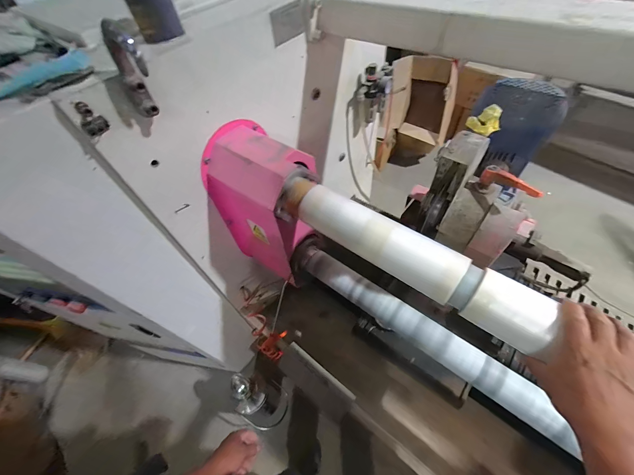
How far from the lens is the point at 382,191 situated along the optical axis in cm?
197.6

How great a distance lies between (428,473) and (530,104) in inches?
36.55

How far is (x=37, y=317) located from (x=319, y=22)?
179.9 cm

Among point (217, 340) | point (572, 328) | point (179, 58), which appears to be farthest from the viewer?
point (217, 340)

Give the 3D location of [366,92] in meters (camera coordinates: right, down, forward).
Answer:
(0.167, -0.491, 0.902)

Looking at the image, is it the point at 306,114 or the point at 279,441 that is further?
the point at 279,441

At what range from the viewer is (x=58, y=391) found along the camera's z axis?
1.312 meters

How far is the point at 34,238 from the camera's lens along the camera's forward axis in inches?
30.31

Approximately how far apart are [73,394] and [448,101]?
9.319ft

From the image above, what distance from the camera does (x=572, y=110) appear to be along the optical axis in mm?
2043

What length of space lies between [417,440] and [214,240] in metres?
0.895

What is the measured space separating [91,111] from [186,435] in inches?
57.77

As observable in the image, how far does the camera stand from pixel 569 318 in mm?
344

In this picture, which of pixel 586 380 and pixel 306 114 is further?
pixel 306 114

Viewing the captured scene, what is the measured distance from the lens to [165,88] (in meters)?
0.445

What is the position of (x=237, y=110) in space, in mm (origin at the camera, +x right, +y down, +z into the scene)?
(-184, -293, 617)

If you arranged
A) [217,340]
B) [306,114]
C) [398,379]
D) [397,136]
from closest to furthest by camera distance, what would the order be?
[306,114] < [398,379] < [217,340] < [397,136]

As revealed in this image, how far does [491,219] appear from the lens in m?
0.463

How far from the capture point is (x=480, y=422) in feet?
2.845

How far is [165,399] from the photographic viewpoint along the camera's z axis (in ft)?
4.449

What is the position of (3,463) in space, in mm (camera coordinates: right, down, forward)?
(-1170, 843, 996)

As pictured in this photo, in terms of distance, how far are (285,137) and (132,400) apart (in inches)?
59.69

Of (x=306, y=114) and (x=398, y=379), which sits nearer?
(x=306, y=114)
